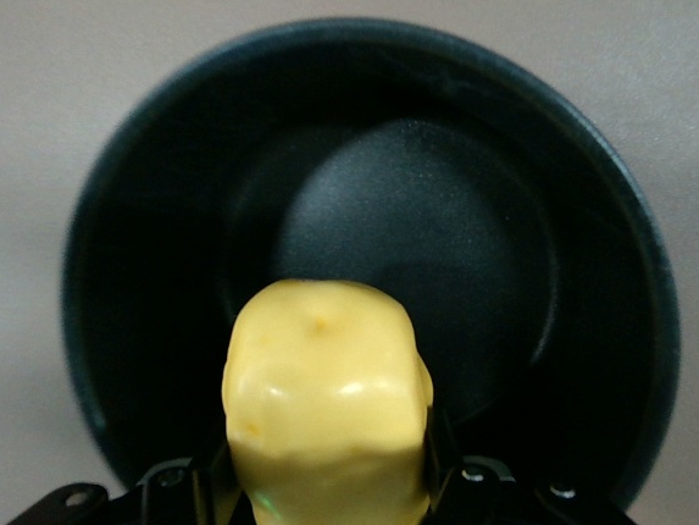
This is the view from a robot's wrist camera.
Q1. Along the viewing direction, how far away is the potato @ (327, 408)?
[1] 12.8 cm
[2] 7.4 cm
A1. [1]

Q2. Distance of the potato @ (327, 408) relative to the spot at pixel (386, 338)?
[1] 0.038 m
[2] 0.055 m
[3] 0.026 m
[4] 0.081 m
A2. [3]

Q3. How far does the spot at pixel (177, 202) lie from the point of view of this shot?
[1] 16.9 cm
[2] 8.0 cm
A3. [1]

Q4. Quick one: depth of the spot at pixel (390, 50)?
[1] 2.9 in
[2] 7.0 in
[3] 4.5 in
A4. [3]

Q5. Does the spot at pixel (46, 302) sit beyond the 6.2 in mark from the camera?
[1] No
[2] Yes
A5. [2]

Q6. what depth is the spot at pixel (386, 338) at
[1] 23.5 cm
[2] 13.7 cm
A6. [2]

